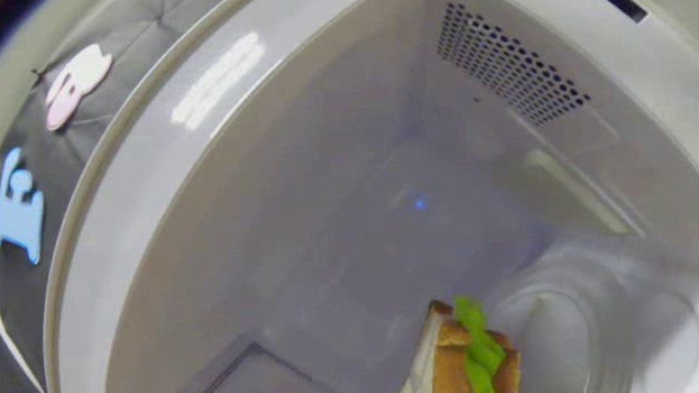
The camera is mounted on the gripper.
**the point at (387, 294) or the point at (604, 100) nearer to camera**
Looking at the point at (387, 294) and the point at (604, 100), what sits nearer the lens is the point at (604, 100).

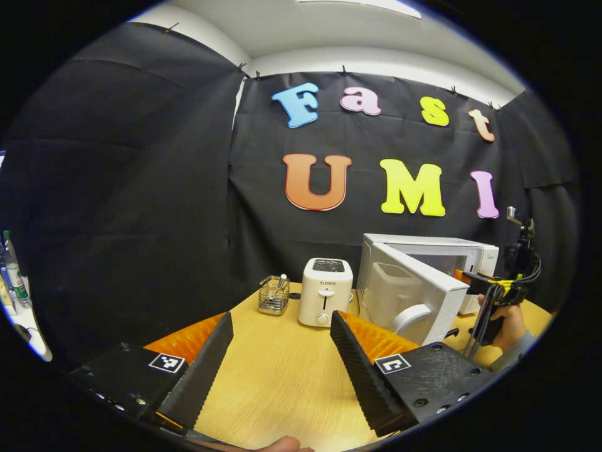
**the point at (301, 246) or the point at (129, 142) nearer to camera**
Looking at the point at (301, 246) and the point at (129, 142), what sits nearer the lens is the point at (129, 142).

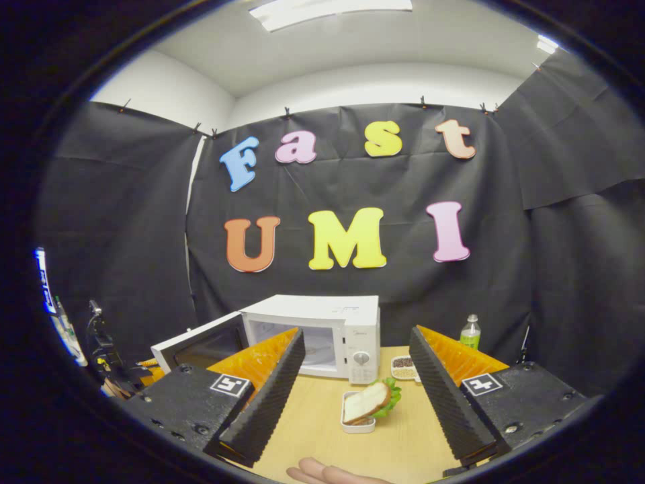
**the point at (334, 170) or the point at (441, 272) nearer to camera**
Looking at the point at (334, 170) and the point at (441, 272), what sits nearer the lens is the point at (441, 272).

